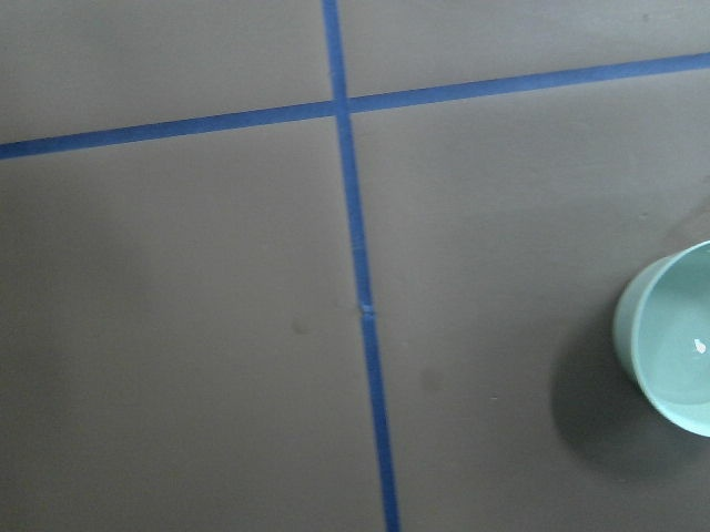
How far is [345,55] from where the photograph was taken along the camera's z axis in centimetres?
33.1

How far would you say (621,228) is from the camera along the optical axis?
0.342 meters

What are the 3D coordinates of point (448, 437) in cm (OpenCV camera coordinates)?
(6.1, 11.1, 34.1)

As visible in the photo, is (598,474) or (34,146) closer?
(34,146)

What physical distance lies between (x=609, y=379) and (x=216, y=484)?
0.268 metres

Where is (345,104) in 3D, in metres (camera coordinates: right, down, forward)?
(-0.006, -0.106, 0.332)

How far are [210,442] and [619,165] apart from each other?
324 millimetres

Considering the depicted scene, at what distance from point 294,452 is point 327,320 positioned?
89mm

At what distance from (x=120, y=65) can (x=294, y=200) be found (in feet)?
0.451

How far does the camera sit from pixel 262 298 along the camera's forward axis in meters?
0.333

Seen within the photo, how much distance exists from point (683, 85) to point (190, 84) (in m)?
0.324

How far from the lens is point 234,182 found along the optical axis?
33.0cm

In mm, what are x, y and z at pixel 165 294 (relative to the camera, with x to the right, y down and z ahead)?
(-121, 16, 330)

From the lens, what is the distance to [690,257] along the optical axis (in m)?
0.334

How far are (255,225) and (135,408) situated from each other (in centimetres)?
14.0

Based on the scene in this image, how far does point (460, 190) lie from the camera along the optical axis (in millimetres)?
337

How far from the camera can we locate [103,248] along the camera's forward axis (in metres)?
0.327

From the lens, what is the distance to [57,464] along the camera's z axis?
0.329 m

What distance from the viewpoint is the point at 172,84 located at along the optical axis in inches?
12.85
